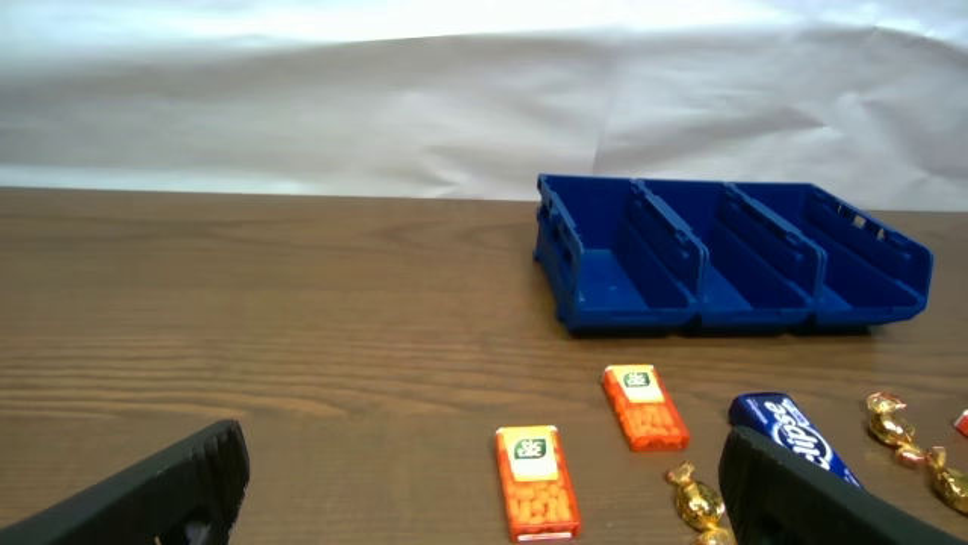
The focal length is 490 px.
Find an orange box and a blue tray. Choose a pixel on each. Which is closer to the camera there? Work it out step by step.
Orange box: pixel (536, 482), depth ~ 27.6 cm
Blue tray: pixel (667, 255), depth ~ 40.8 cm
Compare the depths: 27.6 < 40.8
Closer: orange box
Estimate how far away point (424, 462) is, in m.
0.295
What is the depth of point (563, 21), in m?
0.504
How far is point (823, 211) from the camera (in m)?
0.472
